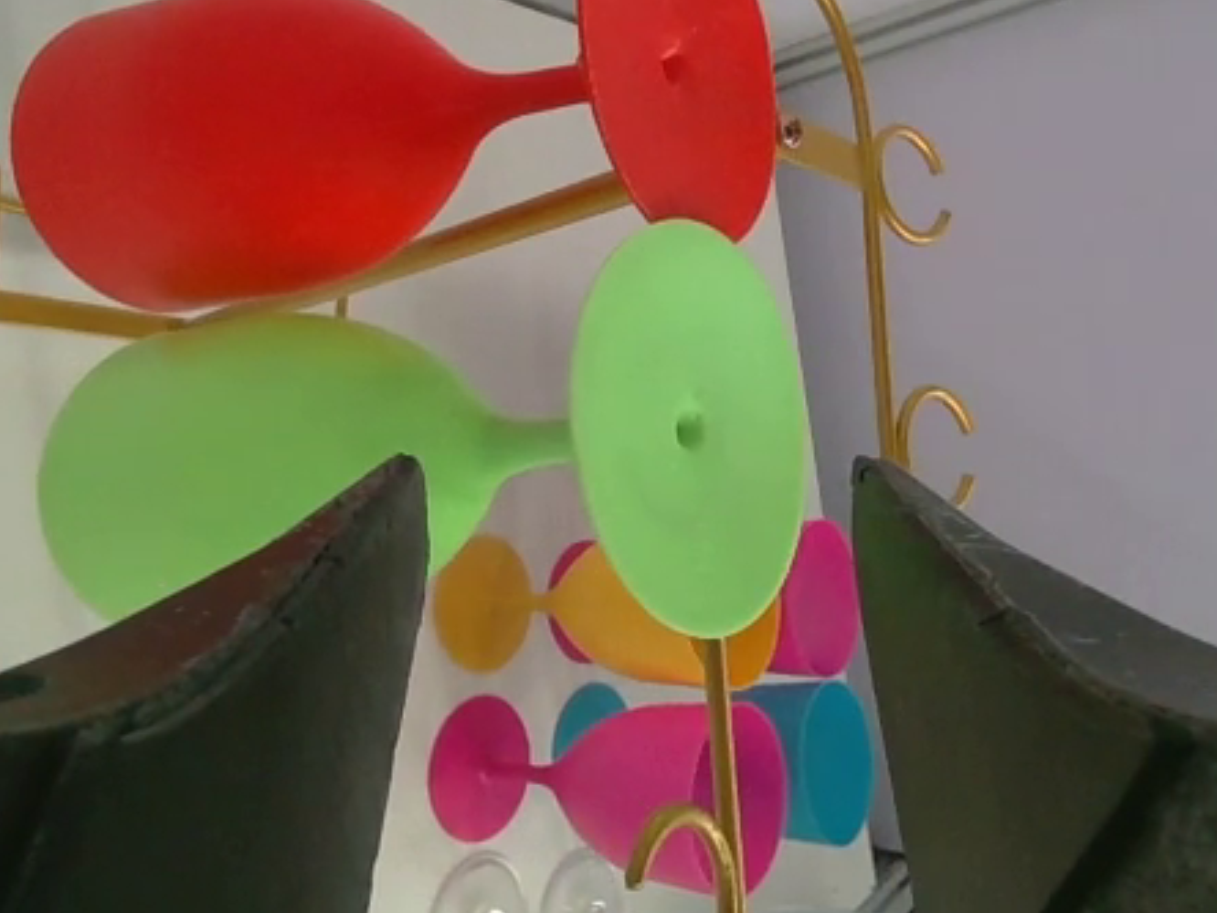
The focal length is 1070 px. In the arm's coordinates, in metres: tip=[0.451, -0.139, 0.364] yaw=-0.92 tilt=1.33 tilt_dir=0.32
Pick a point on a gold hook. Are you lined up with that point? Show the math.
Gold hook: at (678, 818)
Spot straight below the gripper: (105, 549)
Offset right in the picture ≈ 0.045 m
Offset up in the picture ≈ -0.050 m
Picture right, in the arm's axes = (cos(yaw), sin(yaw)) = (cos(-0.92), sin(-0.92)) = (0.606, -0.796)
Picture up, in the arm's axes = (-sin(yaw), cos(yaw)) = (0.796, 0.606)
Move = offset right × picture right + offset up × picture up = 0.045 × (0.606, -0.796) + (-0.050) × (0.796, 0.606) = (-0.013, -0.066) m
Goal = tip + move = (0.451, -0.139) + (-0.013, -0.066) = (0.438, -0.205) m
Length of the move = √((-0.013)² + (-0.066)²) = 0.067 m
Lined up (within 0.02 m)? 0.067 ≥ 0.02, so no
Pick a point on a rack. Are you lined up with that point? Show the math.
Rack: at (853, 160)
Spot straight below the gripper: (105, 549)
Offset right in the picture ≈ 0.114 m
Offset up in the picture ≈ 0.100 m
Picture right, in the arm's axes = (cos(yaw), sin(yaw)) = (cos(-0.92), sin(-0.92)) = (0.606, -0.796)
Picture up, in the arm's axes = (-sin(yaw), cos(yaw)) = (0.796, 0.606)
Move = offset right × picture right + offset up × picture up = 0.114 × (0.606, -0.796) + 0.100 × (0.796, 0.606) = (0.149, -0.030) m
Goal = tip + move = (0.451, -0.139) + (0.149, -0.030) = (0.600, -0.169) m
Length of the move = √(0.149² + (-0.030)²) = 0.152 m
Lined up (within 0.02 m)? 0.152 ≥ 0.02, so no
